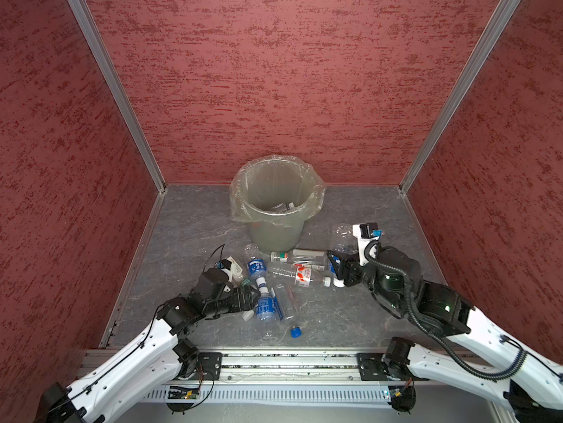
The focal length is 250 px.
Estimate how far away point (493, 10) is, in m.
0.732
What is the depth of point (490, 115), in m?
0.787
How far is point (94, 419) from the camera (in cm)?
43.2
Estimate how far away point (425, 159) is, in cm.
111.2
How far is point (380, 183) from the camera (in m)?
1.260
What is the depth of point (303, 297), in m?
0.900
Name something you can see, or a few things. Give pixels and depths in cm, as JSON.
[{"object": "blue cap clear bottle", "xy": [285, 296], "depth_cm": 86.7}, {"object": "white perforated cable duct", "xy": [196, 392], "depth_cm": 72.5}, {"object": "clear plastic bin liner", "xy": [266, 191], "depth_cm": 102.3}, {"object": "aluminium base rail", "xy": [319, 367], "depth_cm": 77.0}, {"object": "grey mesh waste bin", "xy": [276, 195], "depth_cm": 100.8}]
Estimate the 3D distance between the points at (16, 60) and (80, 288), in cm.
59.1
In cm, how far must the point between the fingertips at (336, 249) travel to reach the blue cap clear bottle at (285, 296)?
30.6
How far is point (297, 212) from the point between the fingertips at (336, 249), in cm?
17.4
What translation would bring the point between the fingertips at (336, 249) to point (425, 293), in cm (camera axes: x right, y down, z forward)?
12.4, 5.6, -18.2
